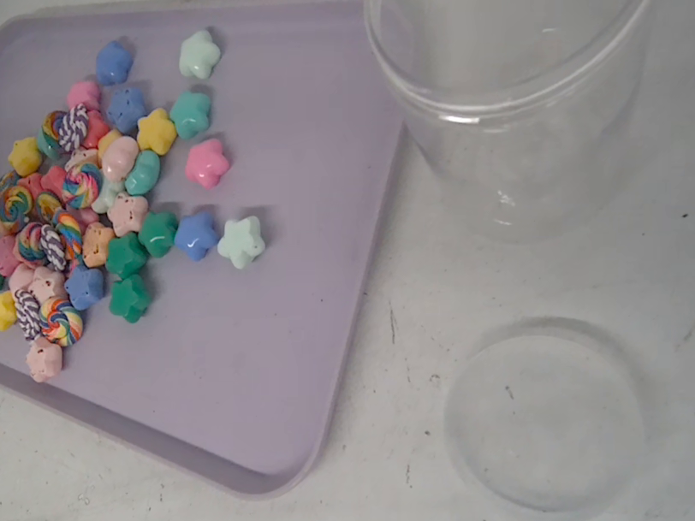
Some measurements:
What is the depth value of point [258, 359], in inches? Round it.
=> about 11 in
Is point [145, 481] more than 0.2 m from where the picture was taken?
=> yes
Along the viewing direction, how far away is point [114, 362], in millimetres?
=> about 298 mm
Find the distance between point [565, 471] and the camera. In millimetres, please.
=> about 225 mm
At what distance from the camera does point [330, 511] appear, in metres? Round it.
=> about 0.25 m
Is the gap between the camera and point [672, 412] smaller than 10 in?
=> yes
